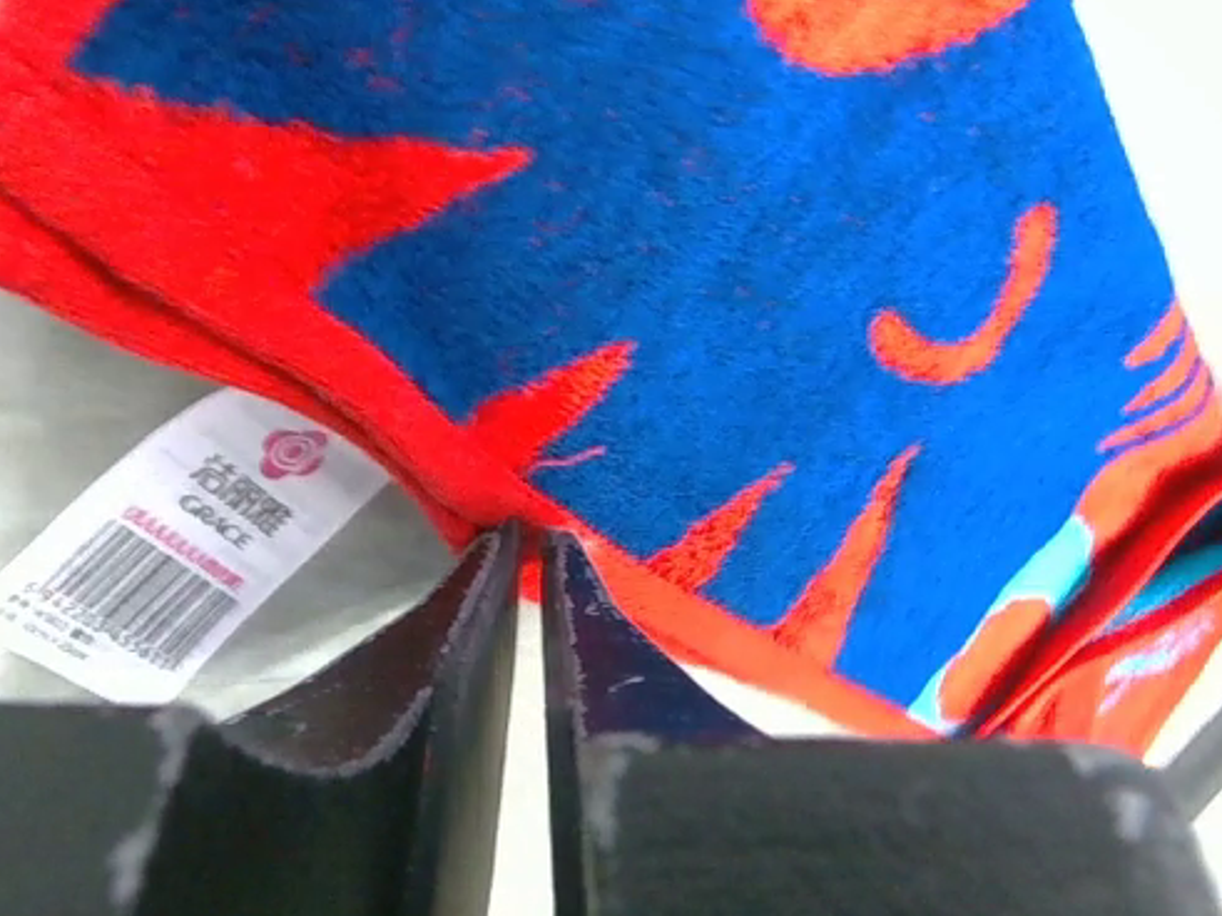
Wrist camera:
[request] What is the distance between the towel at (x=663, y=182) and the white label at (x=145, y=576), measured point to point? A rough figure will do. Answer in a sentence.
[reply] The distance of the towel at (x=663, y=182) from the white label at (x=145, y=576) is about 90 mm.
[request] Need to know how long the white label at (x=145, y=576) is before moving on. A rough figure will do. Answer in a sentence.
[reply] Taking its longest dimension, the white label at (x=145, y=576) measures about 45 mm.
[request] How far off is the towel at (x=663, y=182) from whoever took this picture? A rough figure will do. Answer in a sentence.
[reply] The range from the camera to the towel at (x=663, y=182) is 142 mm.
